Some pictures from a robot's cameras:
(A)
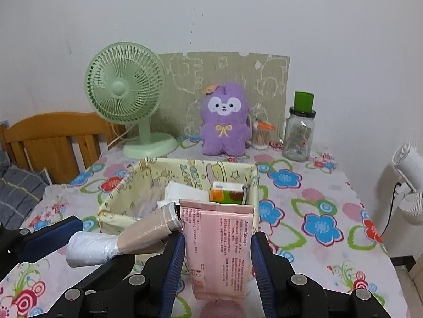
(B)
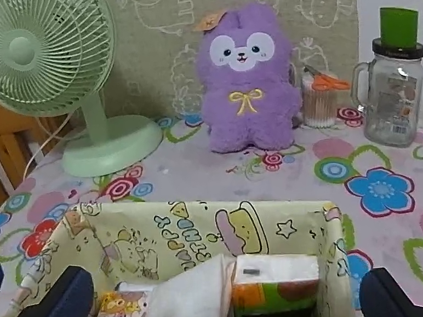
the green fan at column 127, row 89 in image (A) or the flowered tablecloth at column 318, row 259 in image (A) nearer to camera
The flowered tablecloth is nearer the lens.

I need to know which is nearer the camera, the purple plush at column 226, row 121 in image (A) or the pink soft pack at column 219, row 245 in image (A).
The closer one is the pink soft pack.

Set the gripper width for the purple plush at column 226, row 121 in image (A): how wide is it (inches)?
Looks like 5.1 inches.

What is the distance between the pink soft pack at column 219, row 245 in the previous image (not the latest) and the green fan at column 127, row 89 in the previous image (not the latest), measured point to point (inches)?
Somewhere around 18.2 inches.

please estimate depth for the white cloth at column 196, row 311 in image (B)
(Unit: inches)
Roughly 7.3 inches from the viewpoint.

